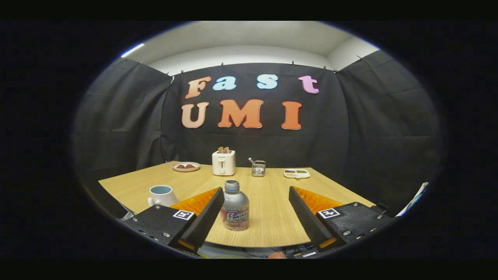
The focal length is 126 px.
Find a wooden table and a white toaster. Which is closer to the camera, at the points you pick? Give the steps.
Wooden table: pixel (268, 210), depth ≈ 37.7 cm
White toaster: pixel (223, 162), depth ≈ 78.4 cm
Comparison: 37.7 < 78.4
Closer to the camera: wooden table
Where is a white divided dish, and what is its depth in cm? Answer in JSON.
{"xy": [296, 173], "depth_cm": 77.6}
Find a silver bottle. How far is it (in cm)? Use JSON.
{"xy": [234, 206], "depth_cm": 23.3}
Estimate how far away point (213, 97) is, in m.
1.07
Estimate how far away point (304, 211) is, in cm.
8.9
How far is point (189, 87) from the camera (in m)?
1.11
